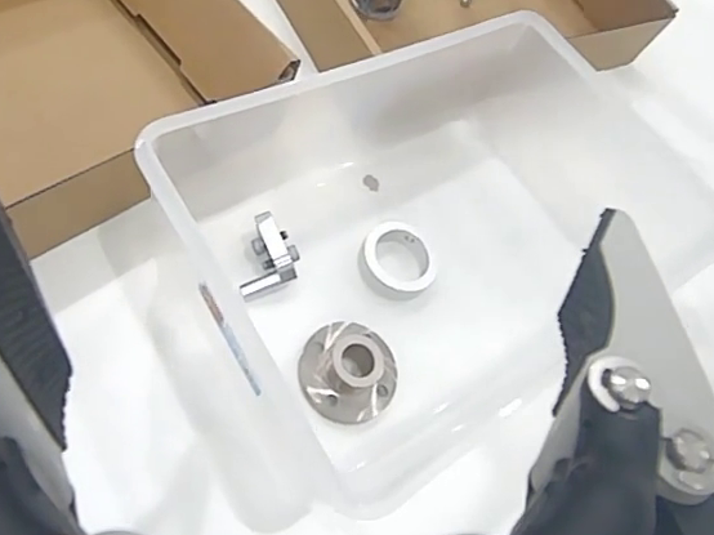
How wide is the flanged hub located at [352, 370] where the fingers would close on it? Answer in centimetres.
5.8 cm.
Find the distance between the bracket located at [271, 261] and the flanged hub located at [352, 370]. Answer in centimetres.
7.8 cm.
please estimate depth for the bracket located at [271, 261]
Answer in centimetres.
36.9 cm.
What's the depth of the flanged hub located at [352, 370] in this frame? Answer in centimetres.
34.8 cm.
